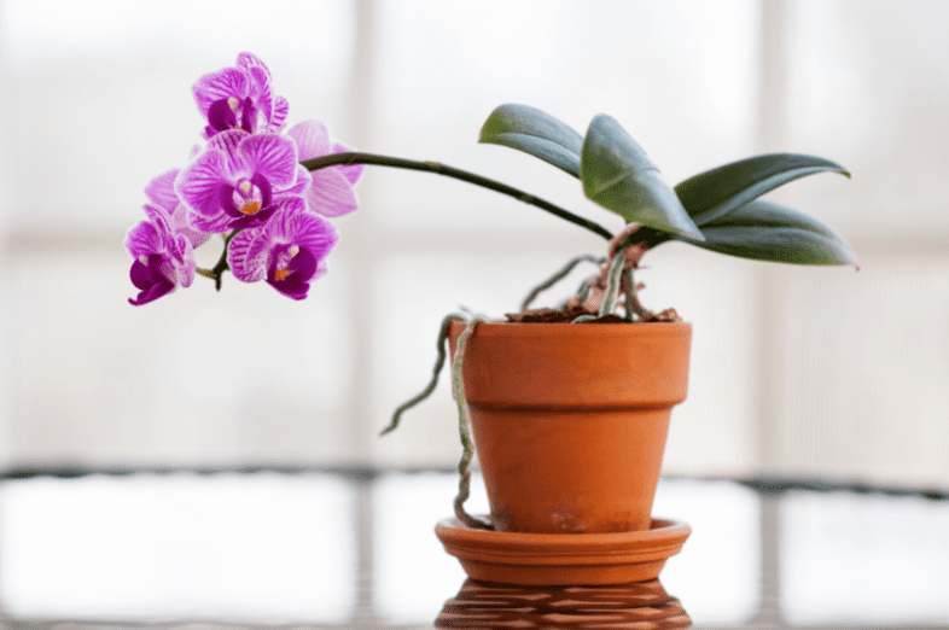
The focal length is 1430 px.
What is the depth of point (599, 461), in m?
0.59
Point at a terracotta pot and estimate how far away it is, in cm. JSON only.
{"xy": [574, 419], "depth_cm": 58.7}
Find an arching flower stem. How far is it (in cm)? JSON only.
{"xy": [453, 174], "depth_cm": 59.7}
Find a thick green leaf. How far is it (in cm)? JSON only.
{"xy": [745, 182], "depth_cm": 60.3}
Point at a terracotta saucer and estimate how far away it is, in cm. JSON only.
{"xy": [563, 553], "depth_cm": 57.4}
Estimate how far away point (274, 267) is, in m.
0.56
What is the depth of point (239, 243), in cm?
56.1
